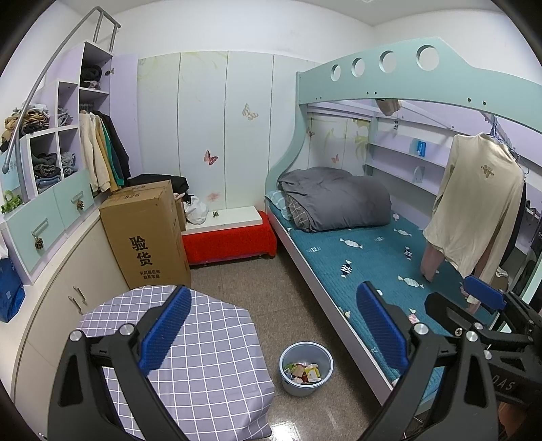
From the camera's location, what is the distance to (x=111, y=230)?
3.212 feet

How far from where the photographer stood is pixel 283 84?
1524 millimetres

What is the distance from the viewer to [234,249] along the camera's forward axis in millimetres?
1713

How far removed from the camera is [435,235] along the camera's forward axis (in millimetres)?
750

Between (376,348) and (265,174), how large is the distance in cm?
163.9

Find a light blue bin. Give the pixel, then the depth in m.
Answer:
[297, 387], 0.681 m

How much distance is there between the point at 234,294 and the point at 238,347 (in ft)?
3.635

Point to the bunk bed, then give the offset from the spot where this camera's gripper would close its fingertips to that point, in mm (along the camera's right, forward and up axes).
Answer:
[359, 258], offset (539, 1080, -162)

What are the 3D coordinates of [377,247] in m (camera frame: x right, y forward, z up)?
(0.724, 1.307, -0.145)

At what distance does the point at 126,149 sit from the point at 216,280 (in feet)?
4.369

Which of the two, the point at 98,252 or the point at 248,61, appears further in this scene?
the point at 248,61

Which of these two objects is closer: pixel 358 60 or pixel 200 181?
pixel 358 60

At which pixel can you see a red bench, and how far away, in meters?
[230, 243], 1.674 meters

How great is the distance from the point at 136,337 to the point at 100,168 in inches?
56.05

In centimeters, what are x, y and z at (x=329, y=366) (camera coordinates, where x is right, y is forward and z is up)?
(26.0, 78.3, -64.9)

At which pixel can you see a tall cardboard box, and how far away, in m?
(149, 237), 1.090 m

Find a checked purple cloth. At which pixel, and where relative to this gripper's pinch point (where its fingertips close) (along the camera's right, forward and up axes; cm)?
(203,356), offset (-16.5, 27.6, -27.4)

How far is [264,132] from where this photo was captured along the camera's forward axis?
1.693 meters

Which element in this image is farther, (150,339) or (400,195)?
(400,195)

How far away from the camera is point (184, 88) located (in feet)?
4.297

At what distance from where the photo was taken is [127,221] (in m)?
0.993

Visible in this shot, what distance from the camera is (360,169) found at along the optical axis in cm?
212.5

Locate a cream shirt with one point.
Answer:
[474,210]
